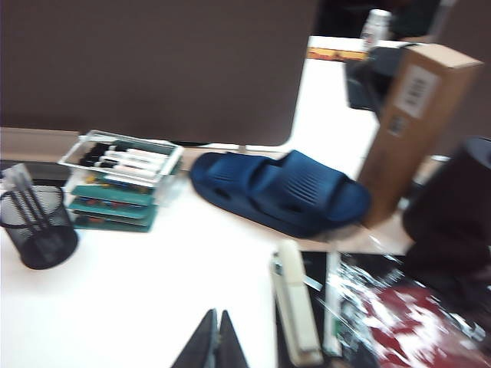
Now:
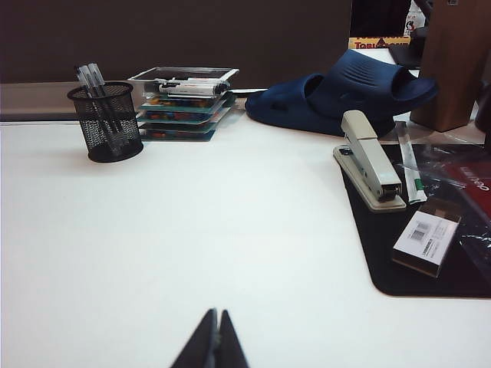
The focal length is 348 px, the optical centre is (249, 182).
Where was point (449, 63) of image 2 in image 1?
[383, 180]
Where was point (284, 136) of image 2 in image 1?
[226, 228]
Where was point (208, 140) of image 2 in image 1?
[148, 230]
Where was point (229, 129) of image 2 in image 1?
[172, 207]
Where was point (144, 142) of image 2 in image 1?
[79, 231]
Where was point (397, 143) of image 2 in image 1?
[328, 252]
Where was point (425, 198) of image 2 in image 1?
[339, 352]
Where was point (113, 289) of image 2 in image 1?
out of view
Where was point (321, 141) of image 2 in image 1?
[260, 239]
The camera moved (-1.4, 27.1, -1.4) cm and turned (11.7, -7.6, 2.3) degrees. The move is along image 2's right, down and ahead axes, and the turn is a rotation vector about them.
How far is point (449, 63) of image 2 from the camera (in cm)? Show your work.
Same point in image 1: (383, 180)
Lens distortion: small
Corrected for the turn = (383, 180) rotated by (-11.7, 7.6, -2.3) degrees = (444, 247)
Parallax in y = 247 - 63 = 184 px
Pixels from centre = 247 - 182 = 65 px
Depth = (focal length * move down - pixels from centre * move ahead) / parallax = (348 * 27.1 - 65 * (-1.4)) / 184 = (9430.8 - (-91)) / 184 = 9521.8 / 184 = 51.7 cm
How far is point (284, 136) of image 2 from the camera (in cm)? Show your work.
Same point in image 1: (226, 228)
Lens distortion: small
Corrected for the turn = (226, 228) rotated by (-11.7, 7.6, -2.3) degrees = (276, 304)
Parallax in y = 304 - 136 = 168 px
Pixels from centre = 304 - 182 = 122 px
Depth = (focal length * move down - pixels from centre * move ahead) / parallax = (348 * 27.1 - 122 * (-1.4)) / 168 = (9430.8 - (-170.8)) / 168 = 9601.6 / 168 = 57.2 cm
